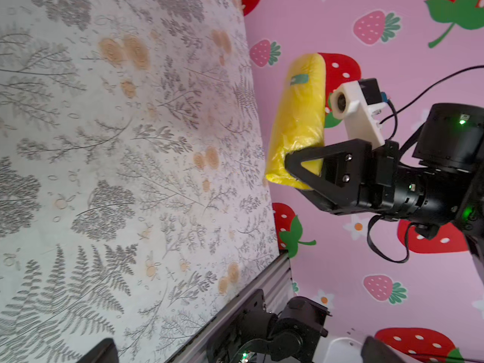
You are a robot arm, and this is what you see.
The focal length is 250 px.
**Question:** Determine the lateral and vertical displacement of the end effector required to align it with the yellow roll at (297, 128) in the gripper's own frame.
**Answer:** 0.054 m to the right, 0.035 m up

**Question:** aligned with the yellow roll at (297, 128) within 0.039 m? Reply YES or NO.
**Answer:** NO

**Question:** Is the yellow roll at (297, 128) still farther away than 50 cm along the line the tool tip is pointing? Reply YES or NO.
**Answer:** NO

